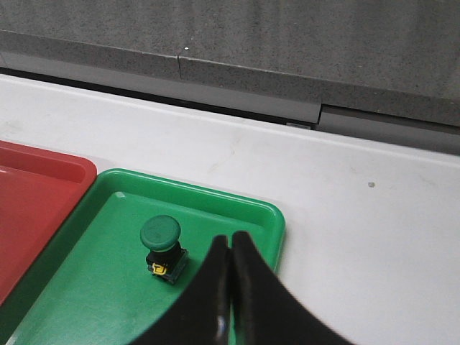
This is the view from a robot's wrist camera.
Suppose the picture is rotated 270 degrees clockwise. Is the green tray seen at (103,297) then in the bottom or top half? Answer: bottom
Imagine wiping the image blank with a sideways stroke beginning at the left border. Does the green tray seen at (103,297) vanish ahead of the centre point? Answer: yes
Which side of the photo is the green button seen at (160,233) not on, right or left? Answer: right
